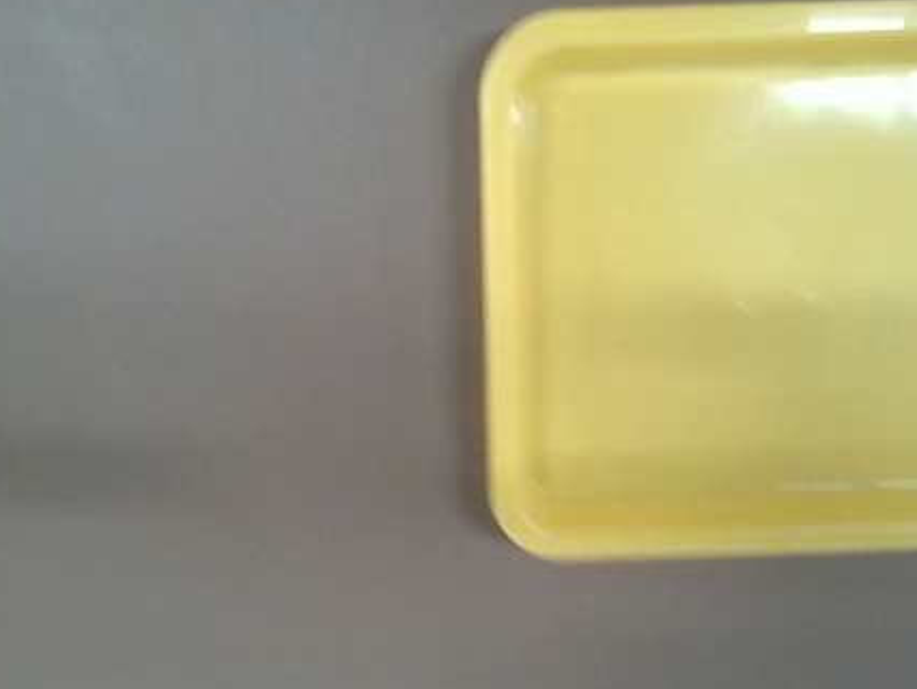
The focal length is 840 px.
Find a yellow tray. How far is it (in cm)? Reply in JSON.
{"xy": [816, 248], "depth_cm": 42.0}
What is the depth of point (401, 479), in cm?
45.9
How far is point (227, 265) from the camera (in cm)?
42.4
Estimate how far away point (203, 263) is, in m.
0.424
